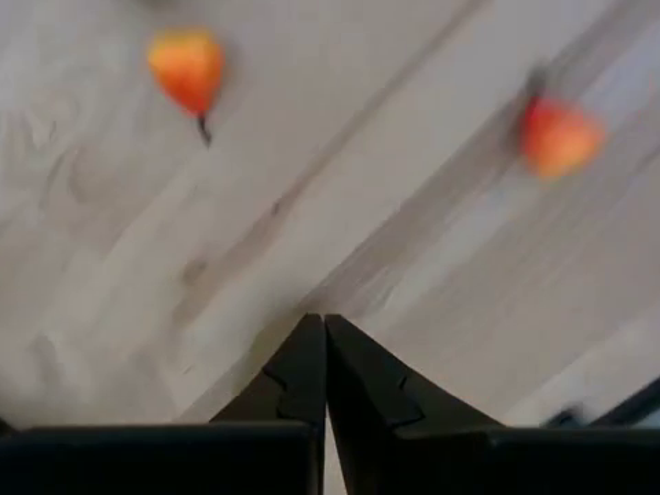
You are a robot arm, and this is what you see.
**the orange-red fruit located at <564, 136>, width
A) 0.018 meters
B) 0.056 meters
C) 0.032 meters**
C)

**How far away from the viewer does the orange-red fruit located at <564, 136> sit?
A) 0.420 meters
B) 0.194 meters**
B)

